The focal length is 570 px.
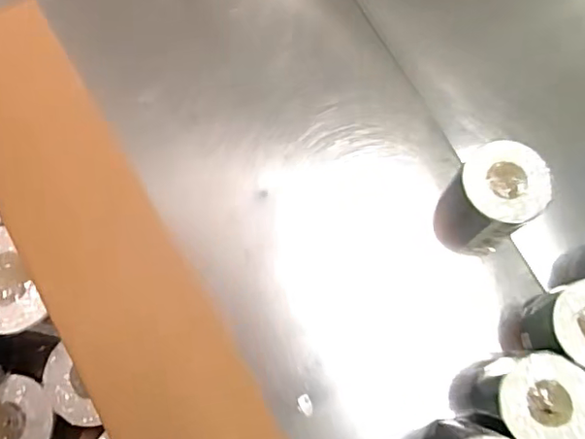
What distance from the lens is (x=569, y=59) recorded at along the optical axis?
75.9 cm

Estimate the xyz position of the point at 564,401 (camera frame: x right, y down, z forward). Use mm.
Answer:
(261, 175, 551)

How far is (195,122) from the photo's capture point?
0.78 metres

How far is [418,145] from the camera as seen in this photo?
0.73 m

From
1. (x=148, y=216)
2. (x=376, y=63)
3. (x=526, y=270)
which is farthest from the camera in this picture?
(x=376, y=63)

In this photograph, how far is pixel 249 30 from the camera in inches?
31.82

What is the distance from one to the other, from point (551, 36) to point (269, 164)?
0.42 meters

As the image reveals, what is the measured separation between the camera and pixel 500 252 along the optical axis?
0.71 metres

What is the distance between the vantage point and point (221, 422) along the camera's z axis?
0.35m

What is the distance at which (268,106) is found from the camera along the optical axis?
76.8 cm

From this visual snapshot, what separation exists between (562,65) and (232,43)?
446 millimetres

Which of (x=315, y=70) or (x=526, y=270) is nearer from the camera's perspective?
(x=526, y=270)

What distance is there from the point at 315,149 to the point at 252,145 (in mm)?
84

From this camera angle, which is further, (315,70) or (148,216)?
(315,70)

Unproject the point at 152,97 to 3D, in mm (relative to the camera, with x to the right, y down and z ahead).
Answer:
(-195, -170, 800)

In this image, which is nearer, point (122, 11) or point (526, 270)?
point (526, 270)

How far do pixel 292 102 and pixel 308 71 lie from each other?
2.09 inches

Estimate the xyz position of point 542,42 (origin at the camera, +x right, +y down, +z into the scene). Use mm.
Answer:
(340, -241, 779)

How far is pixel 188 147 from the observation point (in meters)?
0.77

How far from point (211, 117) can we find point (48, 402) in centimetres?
40.5

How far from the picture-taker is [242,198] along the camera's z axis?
741mm

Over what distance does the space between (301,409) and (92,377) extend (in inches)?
13.48

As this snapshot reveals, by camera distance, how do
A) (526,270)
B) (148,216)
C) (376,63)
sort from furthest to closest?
(376,63), (526,270), (148,216)
